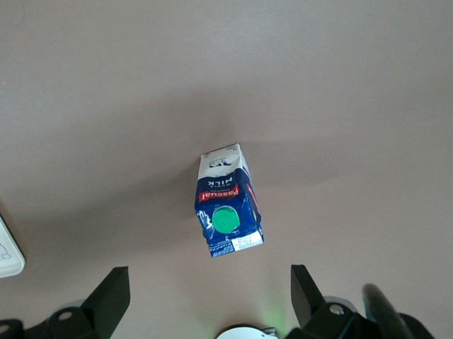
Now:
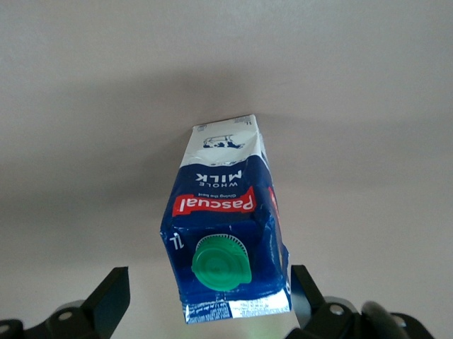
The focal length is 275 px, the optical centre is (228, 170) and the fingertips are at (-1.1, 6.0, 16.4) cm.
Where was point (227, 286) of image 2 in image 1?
[229, 229]
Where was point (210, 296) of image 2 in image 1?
[222, 239]
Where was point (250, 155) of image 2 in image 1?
[236, 168]
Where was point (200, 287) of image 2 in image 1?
[217, 233]
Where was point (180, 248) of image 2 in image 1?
[205, 216]
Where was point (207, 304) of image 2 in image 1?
[221, 244]
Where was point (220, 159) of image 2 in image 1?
[220, 172]
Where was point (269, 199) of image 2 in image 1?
[246, 189]
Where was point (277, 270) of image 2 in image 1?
[253, 221]
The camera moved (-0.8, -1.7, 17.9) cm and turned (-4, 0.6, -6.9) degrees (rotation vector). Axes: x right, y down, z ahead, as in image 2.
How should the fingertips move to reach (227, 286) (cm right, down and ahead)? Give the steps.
In image 1: (229, 229)
Lens distortion: small
With the camera's turn undone = (229, 229) rotated by (4, -0.6, 6.9) degrees = (220, 209)
Disparity in y = 209 - 286 = -77 px
Pixels from centre = 209 - 170 = 39 px
Depth = (focal length * move down - pixels from centre * move ahead) / disparity = (275 * (-1.7) - 39 * 17.9) / (-77) = (-467.5 - 698.1) / (-77) = -1165.6 / (-77) = 15.1 cm
Right of the camera = (x - centre x) * depth / focal length = (227 - 228) * 15.1 / 275 = -0.1 cm
Down from the camera = (y - centre y) * depth / focal length = (286 - 170) * 15.1 / 275 = 6.4 cm
From the fingertips = (right, down, depth) - fingertips = (-0.1, 6.4, 15.1) - (-1.1, 6.0, 16.4) = (1.0, 0.4, -1.3) cm
Between the fingers? yes
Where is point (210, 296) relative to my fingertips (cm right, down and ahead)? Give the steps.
In image 1: (222, 239)
Lens distortion: small
With the camera's turn undone = (222, 239) rotated by (4, -0.6, 6.9) degrees = (212, 218)
Disparity in y = 218 - 296 = -78 px
Pixels from centre = 218 - 170 = 48 px
Depth = (focal length * move down - pixels from centre * move ahead) / disparity = (275 * (-1.7) - 48 * 17.9) / (-78) = (-467.5 - 859.2) / (-78) = -1326.7 / (-78) = 17.0 cm
Right of the camera = (x - centre x) * depth / focal length = (210 - 228) * 17.0 / 275 = -1.1 cm
Down from the camera = (y - centre y) * depth / focal length = (296 - 170) * 17.0 / 275 = 7.8 cm
From the fingertips = (right, down, depth) - fingertips = (-1.1, 7.8, 17.0) - (-1.1, 6.0, 16.4) = (0.0, 1.8, 0.6) cm
Between the fingers? no
